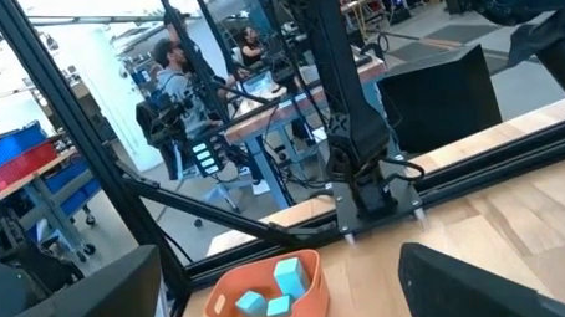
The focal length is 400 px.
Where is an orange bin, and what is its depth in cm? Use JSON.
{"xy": [252, 276], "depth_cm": 56.2}
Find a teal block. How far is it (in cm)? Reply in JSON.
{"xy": [290, 275], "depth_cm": 50.0}
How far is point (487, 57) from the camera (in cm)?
357.2
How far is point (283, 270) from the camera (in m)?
0.508
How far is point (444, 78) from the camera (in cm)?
220.5
